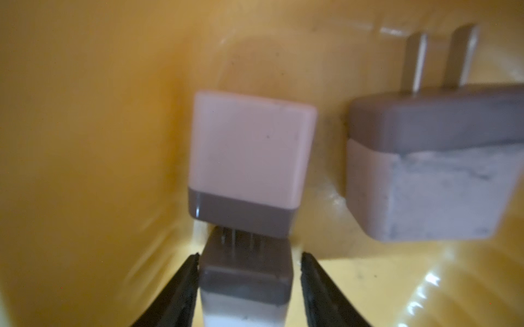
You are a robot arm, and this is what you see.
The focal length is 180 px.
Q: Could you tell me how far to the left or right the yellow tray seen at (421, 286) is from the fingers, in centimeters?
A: right 9.0
